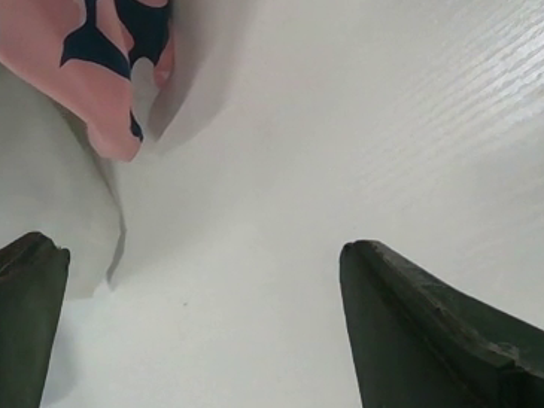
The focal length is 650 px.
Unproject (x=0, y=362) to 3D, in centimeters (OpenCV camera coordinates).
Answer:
(-4.3, 2.5, 10.0)

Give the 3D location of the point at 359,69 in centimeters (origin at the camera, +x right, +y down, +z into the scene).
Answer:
(3.1, -4.9, 23.2)

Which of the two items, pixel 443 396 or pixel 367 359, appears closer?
pixel 443 396

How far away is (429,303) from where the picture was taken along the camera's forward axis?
9.9 centimetres

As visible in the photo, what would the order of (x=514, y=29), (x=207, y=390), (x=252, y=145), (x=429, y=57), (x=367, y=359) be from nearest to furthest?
(x=367, y=359) → (x=514, y=29) → (x=429, y=57) → (x=252, y=145) → (x=207, y=390)

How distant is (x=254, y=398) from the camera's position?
1.161 ft

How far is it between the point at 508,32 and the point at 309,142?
3.74 inches

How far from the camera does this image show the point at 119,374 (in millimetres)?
496

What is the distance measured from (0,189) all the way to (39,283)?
0.879 feet

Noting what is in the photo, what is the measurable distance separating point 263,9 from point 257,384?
196mm

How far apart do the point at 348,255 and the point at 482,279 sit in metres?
0.094

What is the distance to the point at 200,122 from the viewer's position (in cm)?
31.6

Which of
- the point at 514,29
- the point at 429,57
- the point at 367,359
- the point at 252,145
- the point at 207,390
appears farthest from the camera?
the point at 207,390

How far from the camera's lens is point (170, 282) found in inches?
15.31

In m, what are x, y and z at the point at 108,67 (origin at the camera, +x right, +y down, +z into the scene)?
(-0.070, -0.058, 0.266)

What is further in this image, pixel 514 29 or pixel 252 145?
pixel 252 145

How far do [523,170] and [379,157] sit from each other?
0.176 ft

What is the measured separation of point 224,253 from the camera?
1.100ft

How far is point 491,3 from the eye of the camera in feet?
0.618

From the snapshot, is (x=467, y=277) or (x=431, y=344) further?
(x=467, y=277)

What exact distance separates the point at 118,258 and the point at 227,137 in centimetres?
17.3

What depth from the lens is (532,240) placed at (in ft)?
0.664

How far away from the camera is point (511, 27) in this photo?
18.6 cm
